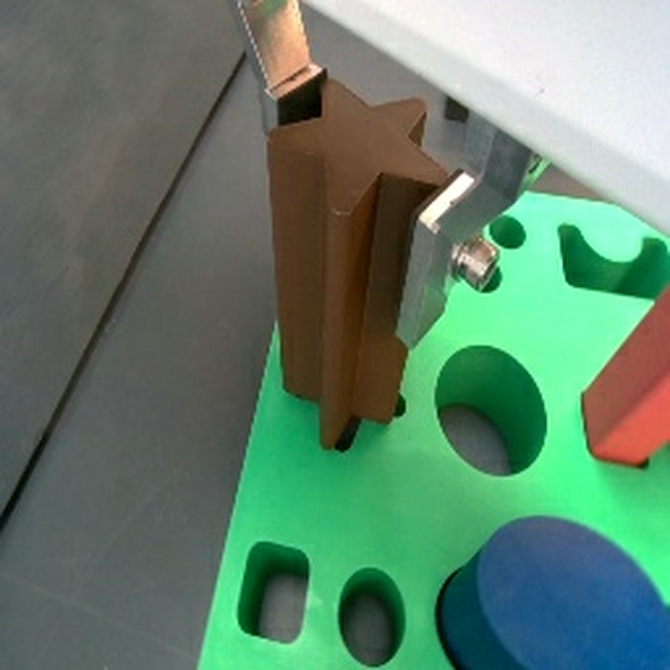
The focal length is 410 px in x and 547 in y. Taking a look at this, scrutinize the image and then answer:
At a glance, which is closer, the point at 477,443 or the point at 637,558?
the point at 637,558

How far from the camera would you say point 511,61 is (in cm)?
6.9

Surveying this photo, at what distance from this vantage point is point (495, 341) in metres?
0.211

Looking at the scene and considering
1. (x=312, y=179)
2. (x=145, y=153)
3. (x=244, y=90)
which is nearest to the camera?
(x=312, y=179)

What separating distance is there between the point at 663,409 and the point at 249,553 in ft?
0.552

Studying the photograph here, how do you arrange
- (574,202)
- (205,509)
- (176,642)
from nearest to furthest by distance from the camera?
(176,642)
(205,509)
(574,202)

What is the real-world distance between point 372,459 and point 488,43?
0.141m

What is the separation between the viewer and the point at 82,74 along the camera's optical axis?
0.295 metres

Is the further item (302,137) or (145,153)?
(145,153)

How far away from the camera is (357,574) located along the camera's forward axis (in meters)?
0.170

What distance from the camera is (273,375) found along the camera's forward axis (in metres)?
0.206

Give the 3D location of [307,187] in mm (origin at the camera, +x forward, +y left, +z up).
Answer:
(128, 6, 35)

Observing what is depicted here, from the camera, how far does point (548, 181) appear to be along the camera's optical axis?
33.4 cm

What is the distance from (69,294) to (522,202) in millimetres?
294

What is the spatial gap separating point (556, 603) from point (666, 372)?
3.04 inches

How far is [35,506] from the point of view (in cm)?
23.2

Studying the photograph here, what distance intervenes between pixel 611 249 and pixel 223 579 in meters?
0.246

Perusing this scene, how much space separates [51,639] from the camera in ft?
0.667

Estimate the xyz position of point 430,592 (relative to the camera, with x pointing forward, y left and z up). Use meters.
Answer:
(0.162, -0.041, -0.076)

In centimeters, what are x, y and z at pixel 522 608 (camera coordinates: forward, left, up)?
(11.5, -5.5, -5.7)

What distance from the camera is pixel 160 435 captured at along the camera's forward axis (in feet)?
0.814

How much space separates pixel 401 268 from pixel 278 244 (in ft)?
0.144

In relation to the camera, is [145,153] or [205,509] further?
[145,153]
